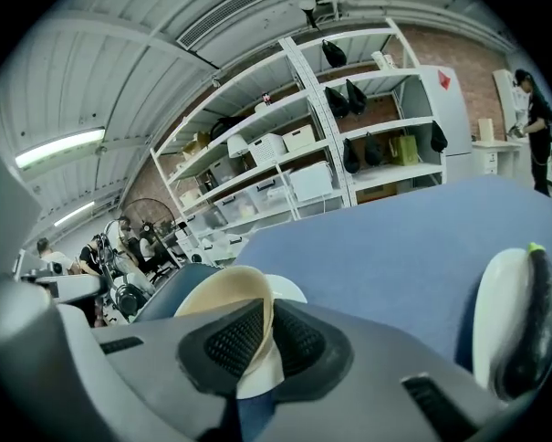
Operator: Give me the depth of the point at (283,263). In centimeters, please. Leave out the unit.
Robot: 23.0
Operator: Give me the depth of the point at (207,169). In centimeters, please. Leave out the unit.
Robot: 193.2
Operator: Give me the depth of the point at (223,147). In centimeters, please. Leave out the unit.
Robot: 133.6
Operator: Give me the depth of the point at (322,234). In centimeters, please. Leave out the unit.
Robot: 26.1
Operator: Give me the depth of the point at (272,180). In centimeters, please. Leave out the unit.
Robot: 110.5
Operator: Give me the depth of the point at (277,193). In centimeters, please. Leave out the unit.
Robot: 117.7
